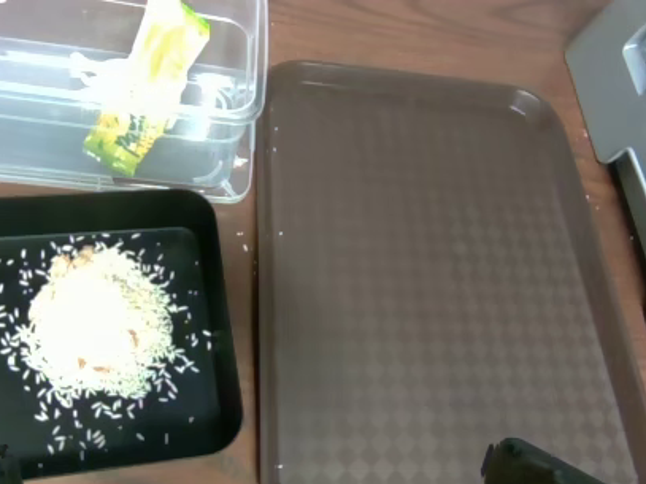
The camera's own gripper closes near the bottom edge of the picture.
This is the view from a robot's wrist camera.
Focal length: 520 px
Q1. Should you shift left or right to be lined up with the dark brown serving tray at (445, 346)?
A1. Right

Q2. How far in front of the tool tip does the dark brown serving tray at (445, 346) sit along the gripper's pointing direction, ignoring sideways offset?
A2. 26.7 centimetres

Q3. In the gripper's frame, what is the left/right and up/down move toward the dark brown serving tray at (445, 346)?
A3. 15.1 centimetres right, 14.5 centimetres down

